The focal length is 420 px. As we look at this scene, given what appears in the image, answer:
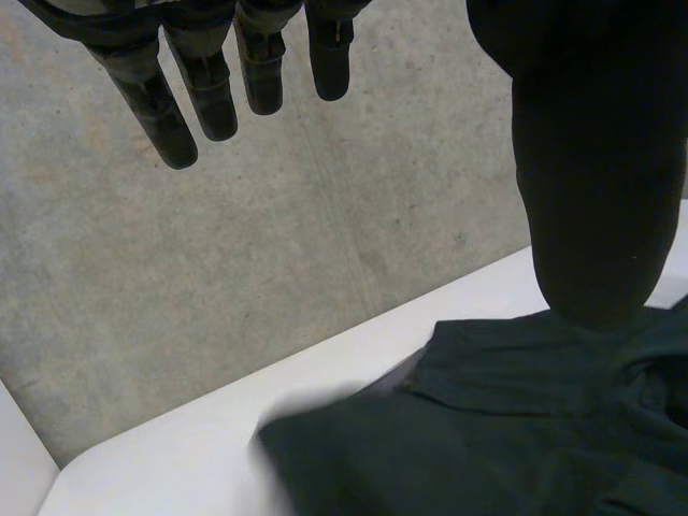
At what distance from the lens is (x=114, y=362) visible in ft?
2.175

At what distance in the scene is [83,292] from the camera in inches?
24.87

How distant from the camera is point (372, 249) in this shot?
76.3 cm

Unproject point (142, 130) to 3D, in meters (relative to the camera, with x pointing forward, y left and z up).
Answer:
(0.617, 0.298, 0.193)

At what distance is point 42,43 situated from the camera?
0.563m

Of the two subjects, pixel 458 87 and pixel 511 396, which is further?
pixel 458 87

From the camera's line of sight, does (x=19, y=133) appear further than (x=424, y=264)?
No

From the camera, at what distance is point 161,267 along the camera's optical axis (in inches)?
25.94

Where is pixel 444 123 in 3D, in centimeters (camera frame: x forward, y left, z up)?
(76.1, -18.0, 25.0)

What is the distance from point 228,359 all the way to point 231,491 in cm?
26.1

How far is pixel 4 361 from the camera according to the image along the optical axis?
0.615 m

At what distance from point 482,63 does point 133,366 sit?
2.608 ft

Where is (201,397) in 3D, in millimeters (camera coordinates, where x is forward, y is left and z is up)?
(709, 242, -229)

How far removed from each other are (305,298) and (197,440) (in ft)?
0.908

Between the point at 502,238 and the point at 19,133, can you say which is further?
the point at 502,238

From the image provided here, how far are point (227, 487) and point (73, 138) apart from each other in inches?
20.31

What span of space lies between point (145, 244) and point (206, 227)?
0.310ft

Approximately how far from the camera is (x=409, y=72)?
0.724m

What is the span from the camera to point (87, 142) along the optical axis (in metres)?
0.599

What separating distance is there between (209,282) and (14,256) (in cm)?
26.9

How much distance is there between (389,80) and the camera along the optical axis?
0.716 m
